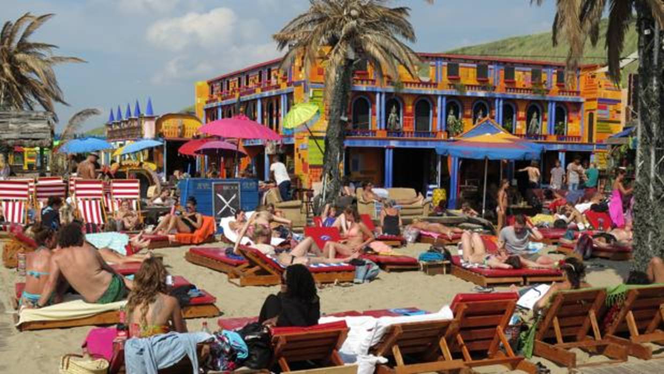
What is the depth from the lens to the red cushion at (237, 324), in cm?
599.6
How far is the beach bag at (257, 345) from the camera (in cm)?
516.0
